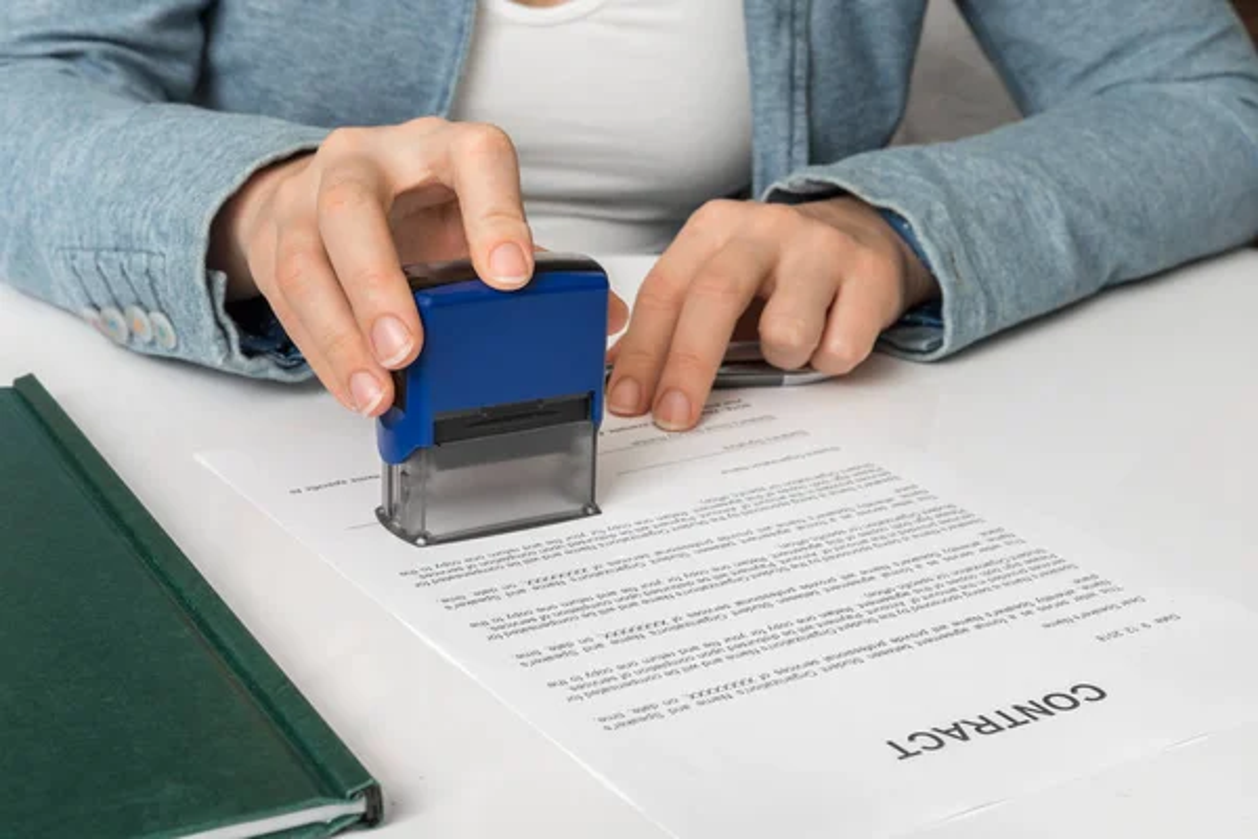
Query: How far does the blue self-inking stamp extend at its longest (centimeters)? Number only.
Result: 9.3
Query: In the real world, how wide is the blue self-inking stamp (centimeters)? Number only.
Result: 6.1
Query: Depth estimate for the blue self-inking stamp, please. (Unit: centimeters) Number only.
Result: 70.4
